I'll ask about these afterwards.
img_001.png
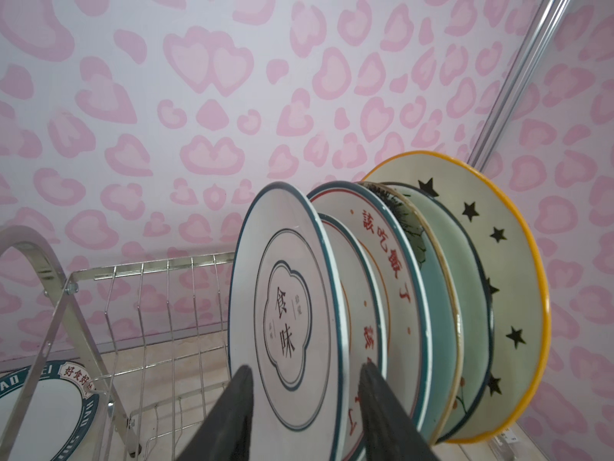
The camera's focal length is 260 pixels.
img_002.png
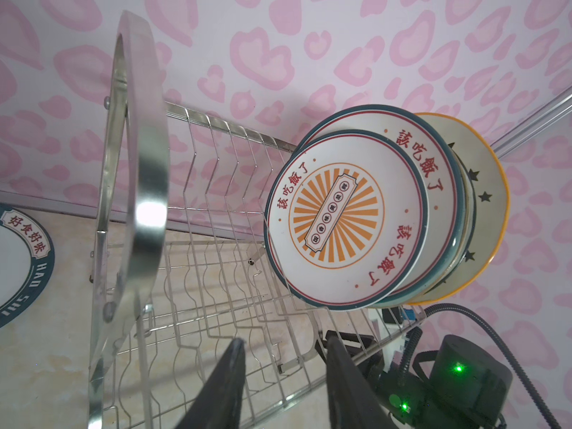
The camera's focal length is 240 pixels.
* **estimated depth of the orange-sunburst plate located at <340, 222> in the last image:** 0.261 m
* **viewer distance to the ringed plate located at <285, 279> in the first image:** 0.174 m
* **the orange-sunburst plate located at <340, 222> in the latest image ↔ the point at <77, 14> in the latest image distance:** 0.367 m
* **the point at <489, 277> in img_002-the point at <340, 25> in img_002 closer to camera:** the point at <340, 25> in img_002
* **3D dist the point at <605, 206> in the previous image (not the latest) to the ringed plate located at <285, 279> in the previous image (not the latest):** 0.606 m
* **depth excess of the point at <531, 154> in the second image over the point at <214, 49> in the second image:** 0.238 m
